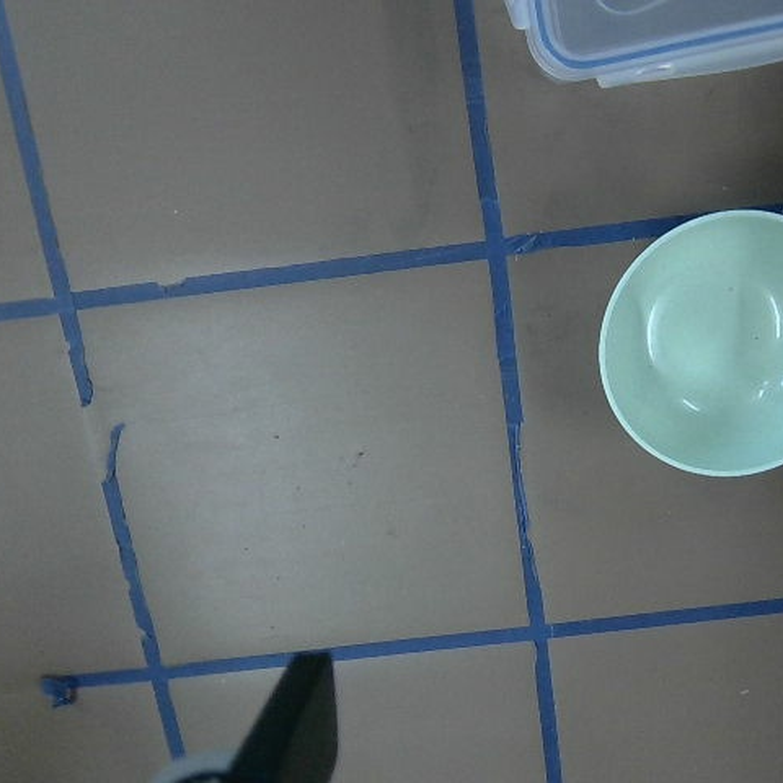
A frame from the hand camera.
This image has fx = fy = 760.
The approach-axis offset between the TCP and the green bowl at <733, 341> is 28.1 centimeters.
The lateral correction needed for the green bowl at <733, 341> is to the right.
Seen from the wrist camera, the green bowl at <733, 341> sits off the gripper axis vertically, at 5.6 centimeters up.
